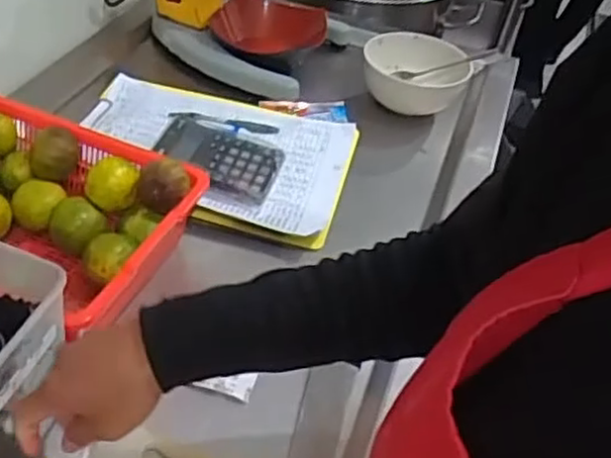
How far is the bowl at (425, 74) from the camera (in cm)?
97.9
